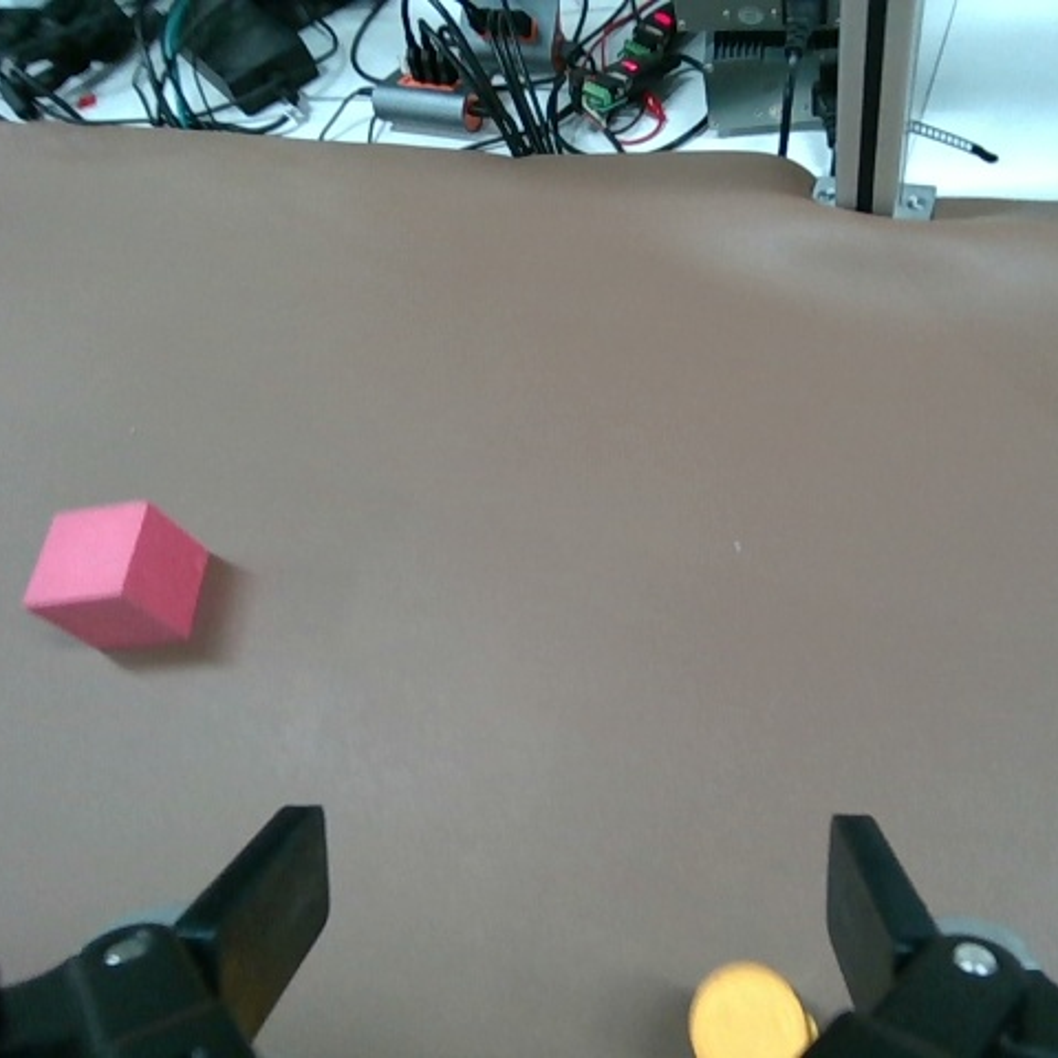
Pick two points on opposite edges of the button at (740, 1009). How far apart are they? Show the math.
Physical span ≈ 3.8 cm
Endpoints: (691, 1009), (805, 1009)
Span in pixels = 805 - 691 = 114 px
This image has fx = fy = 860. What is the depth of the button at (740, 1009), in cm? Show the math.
Depth = focal length * physical span / span in pixels = 860 * 3.8 / 114 = 28.7 cm
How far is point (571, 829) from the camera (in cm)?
39.9
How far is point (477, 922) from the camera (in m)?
0.39
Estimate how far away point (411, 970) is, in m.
0.38
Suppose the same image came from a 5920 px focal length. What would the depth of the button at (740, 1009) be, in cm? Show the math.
Depth = focal length * physical span / span in pixels = 5920 * 3.8 / 114 = 197.3 cm
